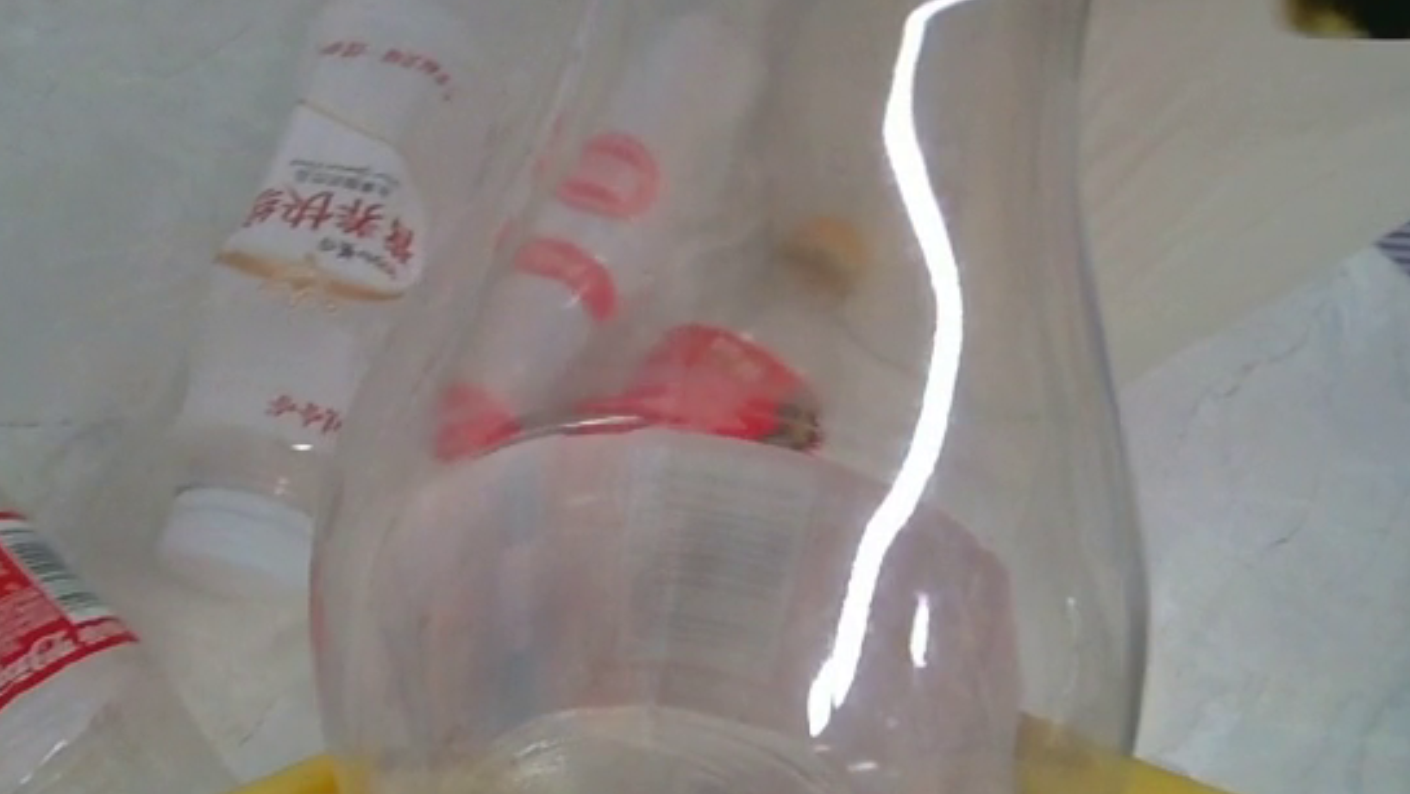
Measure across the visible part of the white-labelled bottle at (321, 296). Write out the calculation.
Actual size: about 4.9 cm
Endpoints: (221, 254), (387, 325)
Apparent size = sqrt((387 - 221)^2 + (325 - 254)^2) = 181 px
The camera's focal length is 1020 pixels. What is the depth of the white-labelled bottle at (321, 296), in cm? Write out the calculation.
Depth = focal length * actual size / apparent size = 1020 * 4.9 / 181 = 27.6 cm
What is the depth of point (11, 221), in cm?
32.4
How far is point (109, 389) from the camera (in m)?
0.311
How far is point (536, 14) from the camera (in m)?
0.440
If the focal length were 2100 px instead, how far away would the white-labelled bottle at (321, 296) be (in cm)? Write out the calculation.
Depth = focal length * actual size / apparent size = 2100 * 4.9 / 181 = 56.9 cm
